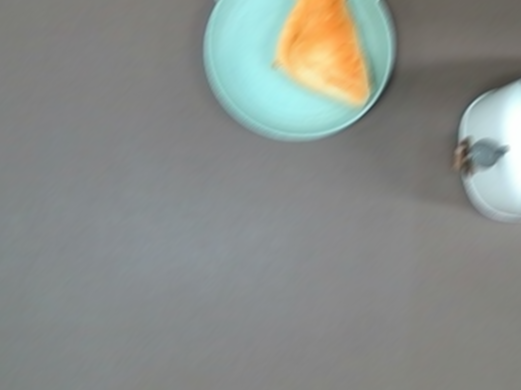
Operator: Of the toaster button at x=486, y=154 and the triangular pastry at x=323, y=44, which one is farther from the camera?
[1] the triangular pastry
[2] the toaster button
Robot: [1]
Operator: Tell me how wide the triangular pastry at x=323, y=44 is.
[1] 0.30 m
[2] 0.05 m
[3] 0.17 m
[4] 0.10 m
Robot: [4]
